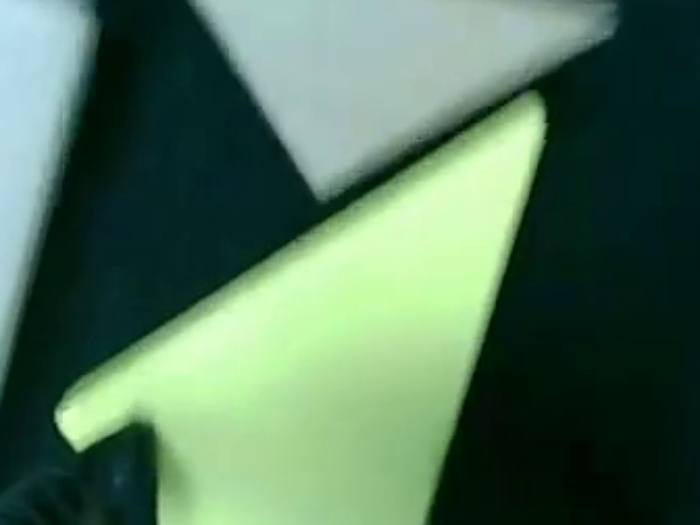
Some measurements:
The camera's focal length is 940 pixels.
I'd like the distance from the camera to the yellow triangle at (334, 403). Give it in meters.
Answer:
0.118 m
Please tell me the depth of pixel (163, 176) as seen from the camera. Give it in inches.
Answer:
4.2 in
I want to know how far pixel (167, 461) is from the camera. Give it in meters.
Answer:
0.120 m
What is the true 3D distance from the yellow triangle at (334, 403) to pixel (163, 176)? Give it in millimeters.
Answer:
35 mm
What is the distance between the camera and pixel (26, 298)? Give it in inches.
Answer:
4.4 in
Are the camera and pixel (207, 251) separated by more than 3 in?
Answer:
yes
